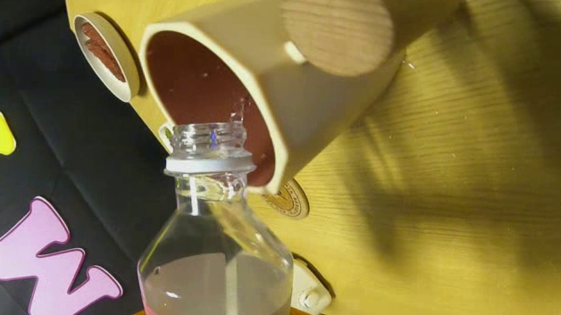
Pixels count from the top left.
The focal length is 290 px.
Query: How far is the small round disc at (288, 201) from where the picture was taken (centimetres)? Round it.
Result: 37
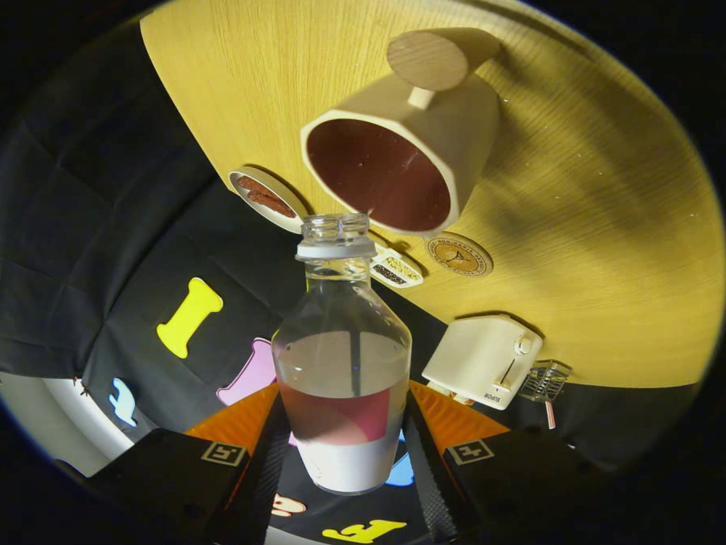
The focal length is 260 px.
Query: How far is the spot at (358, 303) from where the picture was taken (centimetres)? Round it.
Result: 10
